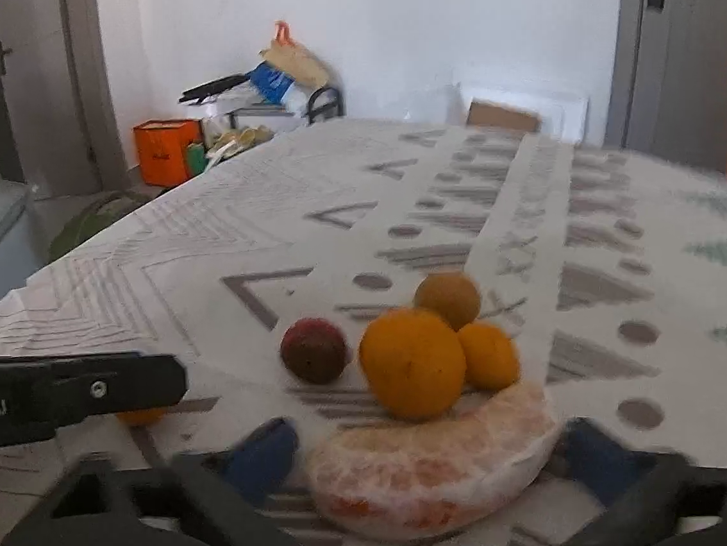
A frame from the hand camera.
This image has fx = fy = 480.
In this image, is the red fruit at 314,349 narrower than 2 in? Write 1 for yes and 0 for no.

1

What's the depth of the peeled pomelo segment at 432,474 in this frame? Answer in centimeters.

I'd estimate 12.6 cm.

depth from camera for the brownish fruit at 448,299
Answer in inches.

About 7.7 in from the camera.

